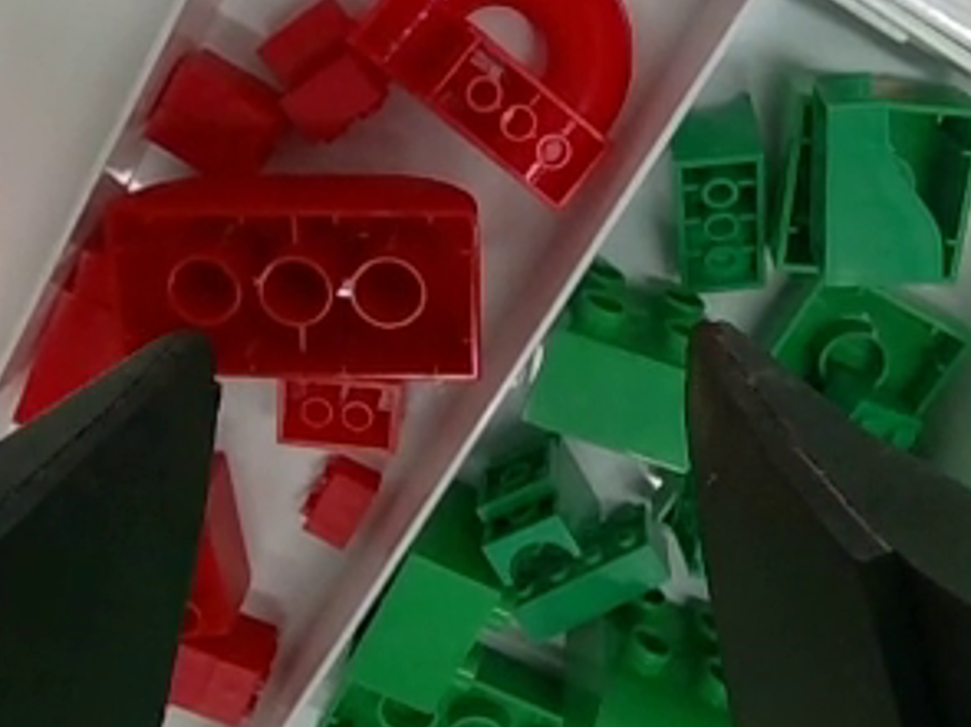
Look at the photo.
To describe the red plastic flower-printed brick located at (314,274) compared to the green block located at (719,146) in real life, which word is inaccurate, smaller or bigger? smaller
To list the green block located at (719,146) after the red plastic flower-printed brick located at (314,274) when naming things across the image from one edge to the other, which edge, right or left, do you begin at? left
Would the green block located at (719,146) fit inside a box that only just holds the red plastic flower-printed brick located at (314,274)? yes
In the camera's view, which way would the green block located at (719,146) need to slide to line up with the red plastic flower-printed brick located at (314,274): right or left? left
